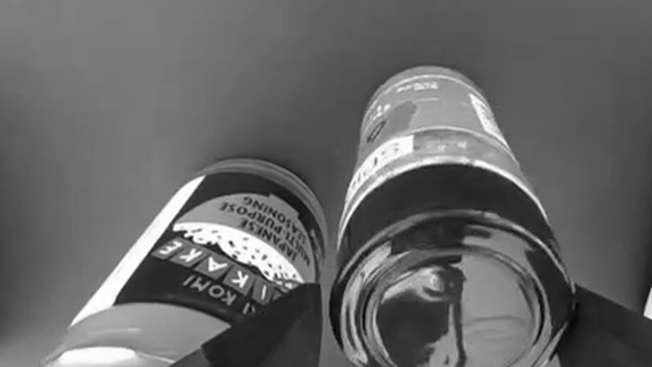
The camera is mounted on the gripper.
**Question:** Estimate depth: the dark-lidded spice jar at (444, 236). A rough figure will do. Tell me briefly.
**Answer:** I'd say 81 mm.

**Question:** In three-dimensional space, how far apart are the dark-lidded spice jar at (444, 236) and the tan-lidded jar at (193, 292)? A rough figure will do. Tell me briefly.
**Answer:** It comes to 69 mm.

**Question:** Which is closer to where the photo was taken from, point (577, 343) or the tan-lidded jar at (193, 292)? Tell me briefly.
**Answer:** Point (577, 343) is nearer the lens.

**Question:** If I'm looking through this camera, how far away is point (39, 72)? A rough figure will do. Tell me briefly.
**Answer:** 197 mm.

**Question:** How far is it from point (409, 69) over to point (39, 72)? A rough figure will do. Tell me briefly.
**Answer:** They're about 129 mm apart.

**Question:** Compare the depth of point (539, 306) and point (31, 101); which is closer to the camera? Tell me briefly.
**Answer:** point (539, 306)

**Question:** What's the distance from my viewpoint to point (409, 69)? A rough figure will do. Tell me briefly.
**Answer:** Depth: 181 mm.

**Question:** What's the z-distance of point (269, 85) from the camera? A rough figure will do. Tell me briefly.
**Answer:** Point (269, 85) sits about 189 mm away.

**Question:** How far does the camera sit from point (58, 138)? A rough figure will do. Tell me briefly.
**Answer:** Somewhere near 207 mm.

